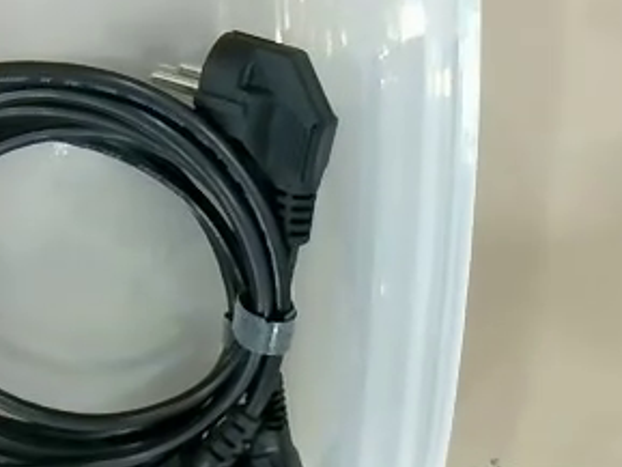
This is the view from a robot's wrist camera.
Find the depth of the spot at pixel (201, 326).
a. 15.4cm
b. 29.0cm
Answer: b. 29.0cm
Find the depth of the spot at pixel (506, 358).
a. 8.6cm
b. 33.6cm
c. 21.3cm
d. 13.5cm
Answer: b. 33.6cm
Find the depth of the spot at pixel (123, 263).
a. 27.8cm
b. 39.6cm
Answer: a. 27.8cm
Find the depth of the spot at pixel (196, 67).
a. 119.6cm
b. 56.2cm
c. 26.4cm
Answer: c. 26.4cm
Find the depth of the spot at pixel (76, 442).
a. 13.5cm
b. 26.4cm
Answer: b. 26.4cm
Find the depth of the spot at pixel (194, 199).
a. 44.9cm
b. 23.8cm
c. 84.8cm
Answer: b. 23.8cm
